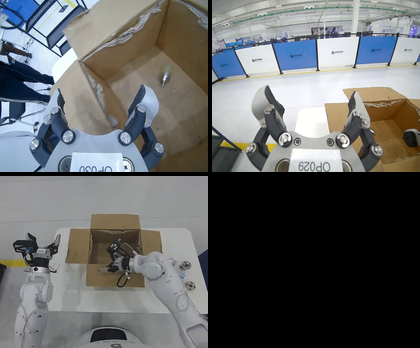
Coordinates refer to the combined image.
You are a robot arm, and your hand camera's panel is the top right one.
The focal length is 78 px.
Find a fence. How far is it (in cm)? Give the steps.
Position in the image: (338, 53)
Edges: (314, 36), (317, 70)
Apparent size = sqrt((317 - 314)**2 + (70 - 36)**2) = 34 px
True size ~ 113.7 cm
Depth = focal length * true size / apparent size = 78 * 113.7 / 34 = 260.8 cm
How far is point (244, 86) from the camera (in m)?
2.347
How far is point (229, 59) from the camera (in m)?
2.611
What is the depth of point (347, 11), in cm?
702.7
